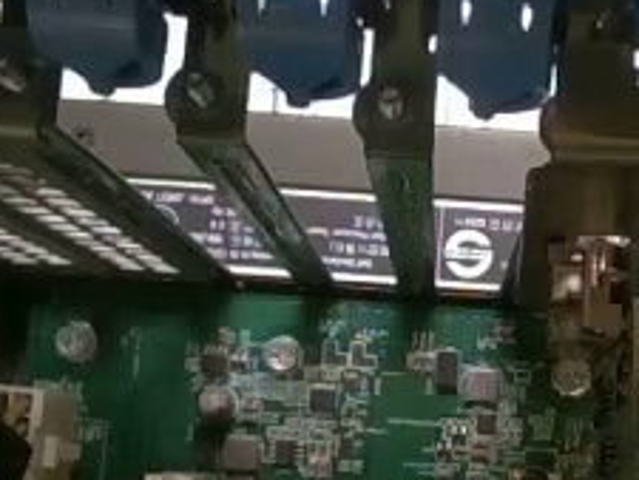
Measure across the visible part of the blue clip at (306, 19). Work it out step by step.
Actual size ≈ 1.1 cm
Edges: (241, 22), (355, 18)
Size in pixels = √((355 − 241)² + (22 − 18)²) = 114 px
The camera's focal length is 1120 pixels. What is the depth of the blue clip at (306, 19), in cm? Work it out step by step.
Depth = focal length × actual size ÷ size in pixels = 1120 × 1.1 ÷ 114 = 10.8 cm
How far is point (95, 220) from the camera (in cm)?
16.7
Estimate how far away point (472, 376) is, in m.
0.228
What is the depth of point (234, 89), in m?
0.120
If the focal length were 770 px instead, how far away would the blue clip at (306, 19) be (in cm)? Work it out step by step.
Depth = focal length × actual size ÷ size in pixels = 770 × 1.1 ÷ 114 = 7.4 cm
